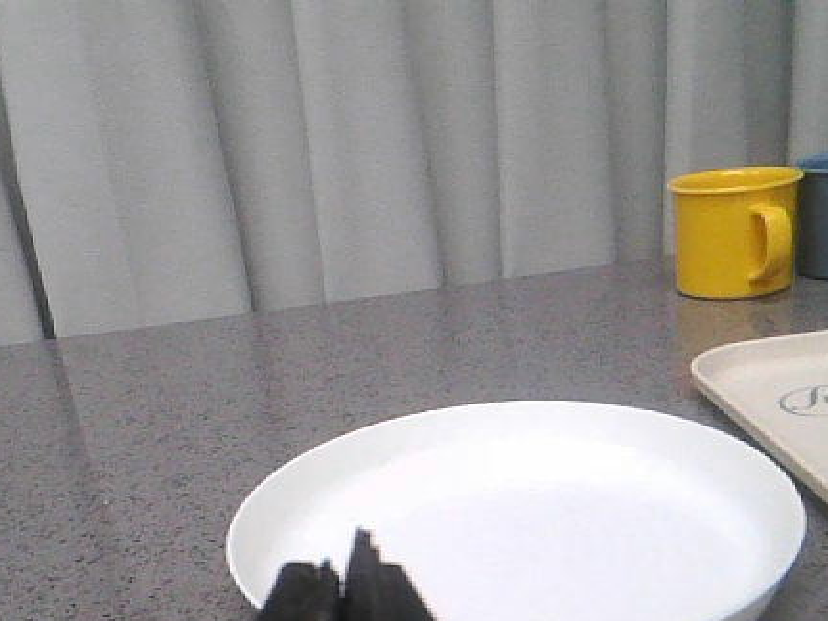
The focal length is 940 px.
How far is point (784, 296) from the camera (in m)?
0.57
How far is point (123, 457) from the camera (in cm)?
46.5
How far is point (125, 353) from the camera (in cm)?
65.3
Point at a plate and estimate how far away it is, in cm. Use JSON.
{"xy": [589, 547], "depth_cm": 32.2}
